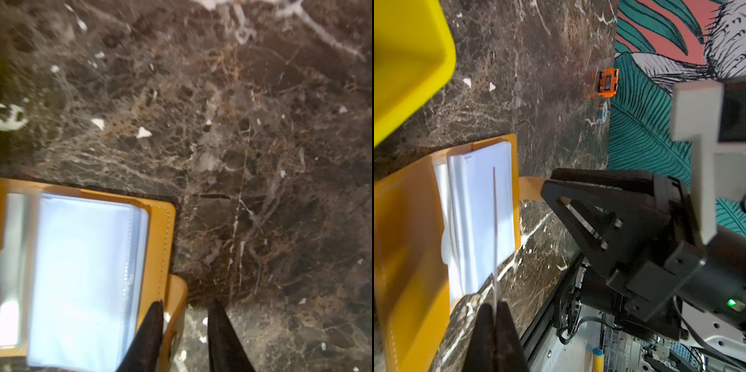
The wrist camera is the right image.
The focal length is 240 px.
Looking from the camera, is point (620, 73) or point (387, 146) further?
point (620, 73)

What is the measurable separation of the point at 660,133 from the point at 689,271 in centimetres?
54.4

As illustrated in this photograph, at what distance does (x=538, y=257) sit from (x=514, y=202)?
4.56 inches

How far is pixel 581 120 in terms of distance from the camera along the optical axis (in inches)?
16.08

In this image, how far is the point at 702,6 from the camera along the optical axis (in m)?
0.587

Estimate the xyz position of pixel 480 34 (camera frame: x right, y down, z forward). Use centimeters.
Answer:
(-5.5, -9.9, 15.8)

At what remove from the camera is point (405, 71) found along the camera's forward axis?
8.3 cm

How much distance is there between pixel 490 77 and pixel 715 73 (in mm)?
581

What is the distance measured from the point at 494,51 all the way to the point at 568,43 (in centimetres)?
16.8

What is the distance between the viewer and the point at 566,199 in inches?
8.87

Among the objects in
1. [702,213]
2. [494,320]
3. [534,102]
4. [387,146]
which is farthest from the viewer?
[534,102]

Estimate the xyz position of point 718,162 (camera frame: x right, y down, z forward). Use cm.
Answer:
(9.3, -1.4, 18.3)

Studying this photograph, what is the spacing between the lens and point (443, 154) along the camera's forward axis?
13.4 cm

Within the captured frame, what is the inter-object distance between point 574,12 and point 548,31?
0.089 meters

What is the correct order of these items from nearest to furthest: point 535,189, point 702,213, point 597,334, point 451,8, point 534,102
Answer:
point 451,8 → point 702,213 → point 535,189 → point 534,102 → point 597,334

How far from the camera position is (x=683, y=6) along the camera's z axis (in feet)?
1.953

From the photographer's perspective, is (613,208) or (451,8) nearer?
(451,8)

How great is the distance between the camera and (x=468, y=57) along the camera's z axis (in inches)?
5.89

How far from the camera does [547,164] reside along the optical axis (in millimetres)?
299

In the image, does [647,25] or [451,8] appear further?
[647,25]

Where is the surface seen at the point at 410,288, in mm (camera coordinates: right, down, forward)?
(-78, 51, 113)

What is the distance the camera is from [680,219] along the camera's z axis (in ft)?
0.629

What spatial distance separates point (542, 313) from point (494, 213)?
21.3cm
